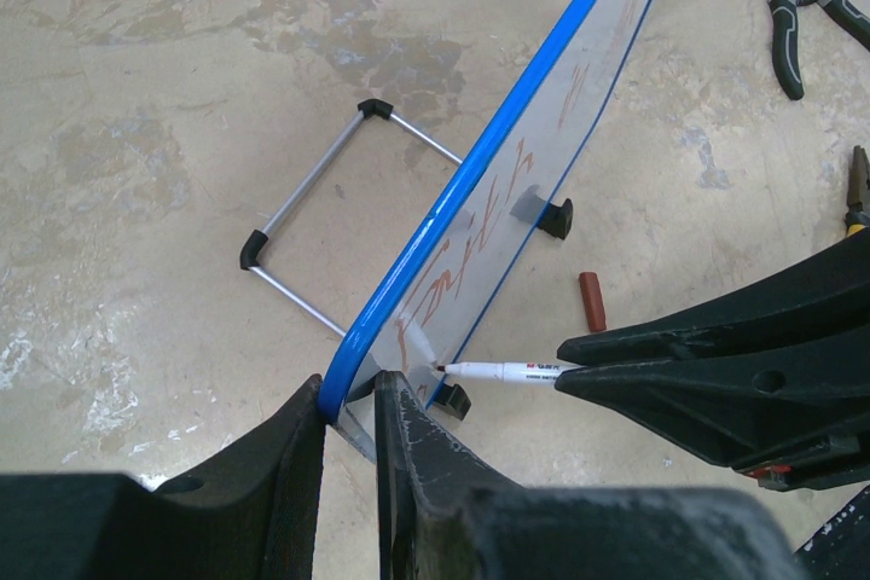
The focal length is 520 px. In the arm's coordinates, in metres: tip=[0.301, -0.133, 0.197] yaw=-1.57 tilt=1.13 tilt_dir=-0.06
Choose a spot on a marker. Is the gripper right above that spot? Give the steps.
Marker: at (543, 373)
Going straight down, the gripper lands at: (358, 379)
Offset right in the image ≈ 0.091 m
Offset up in the image ≈ 0.014 m
Image right, in the arm's axes = (cos(yaw), sin(yaw)) = (cos(-1.57), sin(-1.57)) = (0.001, -1.000)
Image up, in the arm's axes = (-sin(yaw), cos(yaw)) = (1.000, 0.001)
Move = offset right × image right + offset up × image up = 0.091 × (0.001, -1.000) + 0.014 × (1.000, 0.001) = (0.014, -0.091) m
New position = tip + move = (0.301, -0.133) + (0.014, -0.091) = (0.315, -0.224) m
Distance to move = √(0.014² + (-0.091)²) = 0.092 m
Lined up (within 0.02 m)? 0.092 ≥ 0.02, so no
